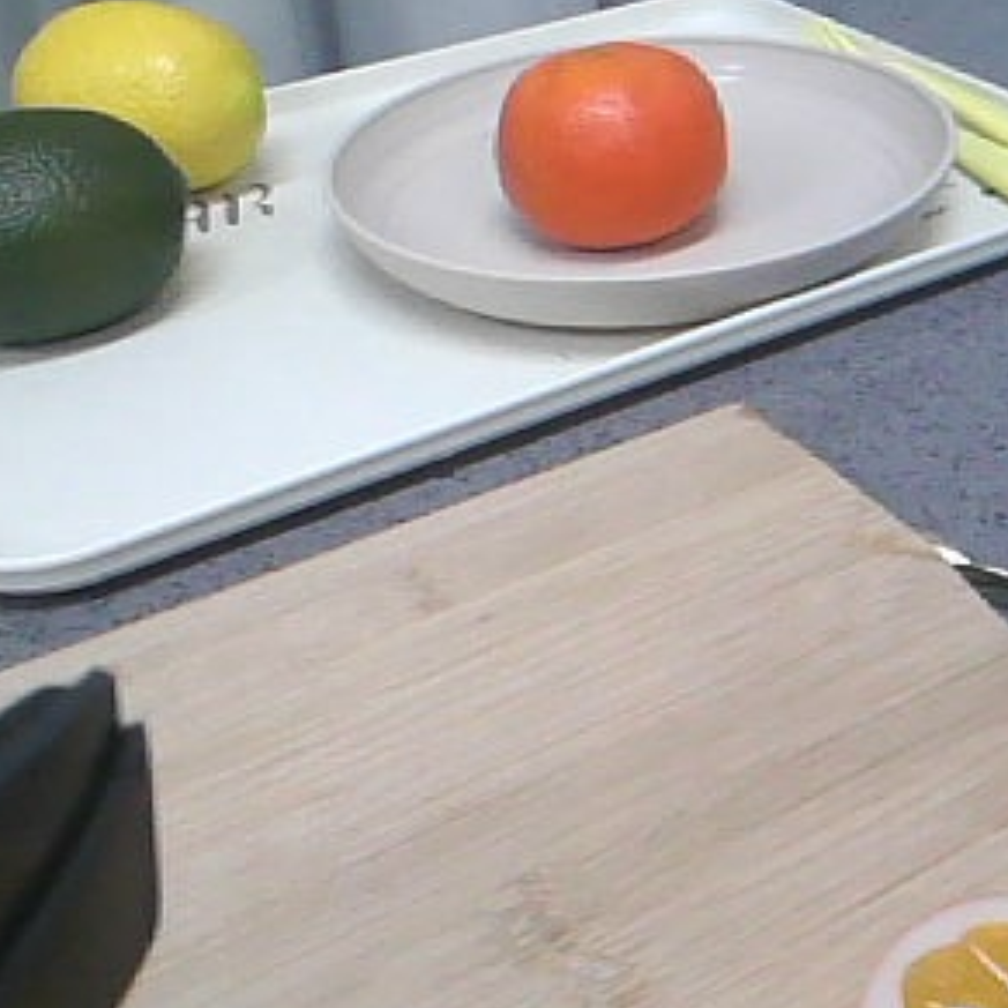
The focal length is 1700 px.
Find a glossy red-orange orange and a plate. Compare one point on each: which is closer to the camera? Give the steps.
Glossy red-orange orange: pixel (607, 126), depth ≈ 48.3 cm
Plate: pixel (840, 150), depth ≈ 59.3 cm
Depths: 48.3 < 59.3
Closer to the camera: glossy red-orange orange
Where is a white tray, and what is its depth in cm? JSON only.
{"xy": [292, 379], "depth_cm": 46.7}
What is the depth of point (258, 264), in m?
0.53
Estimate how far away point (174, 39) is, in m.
0.54
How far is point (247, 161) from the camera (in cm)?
57.2
